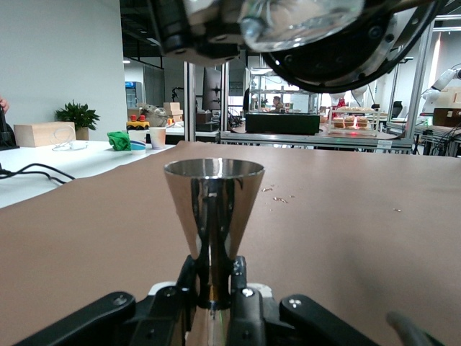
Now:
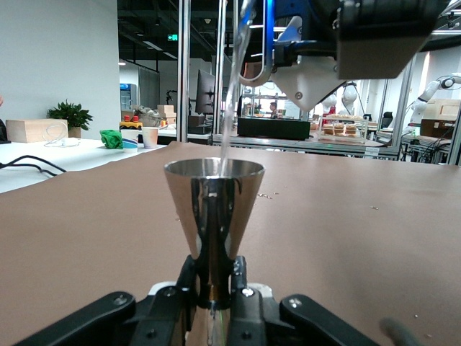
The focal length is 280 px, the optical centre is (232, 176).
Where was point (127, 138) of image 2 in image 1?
[135, 140]
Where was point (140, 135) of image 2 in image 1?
[147, 134]
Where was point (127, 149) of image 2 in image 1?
[136, 151]
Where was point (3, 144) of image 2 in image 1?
[12, 149]
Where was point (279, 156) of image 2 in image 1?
[288, 153]
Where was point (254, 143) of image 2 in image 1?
[263, 139]
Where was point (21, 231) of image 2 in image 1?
[30, 249]
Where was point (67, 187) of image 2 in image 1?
[76, 195]
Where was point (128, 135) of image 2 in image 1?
[136, 137]
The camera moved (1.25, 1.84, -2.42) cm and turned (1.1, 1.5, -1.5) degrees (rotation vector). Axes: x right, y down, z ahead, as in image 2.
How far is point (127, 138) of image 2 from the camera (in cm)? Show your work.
In image 1: (135, 140)
Lens distortion: small
With the camera's turn undone = (135, 140) rotated by (-1.1, -1.5, 1.5) degrees = (128, 142)
Shift in y = 142 - 138 = 4 px, too small to triangulate
Depth ~ 108.2 cm
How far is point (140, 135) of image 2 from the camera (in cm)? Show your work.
In image 1: (147, 134)
Lens distortion: small
With the camera's turn undone = (147, 134) rotated by (-1.1, -1.5, 1.5) degrees = (140, 137)
Shift in y = 137 - 135 = 2 px, too small to triangulate
Depth ~ 120.6 cm
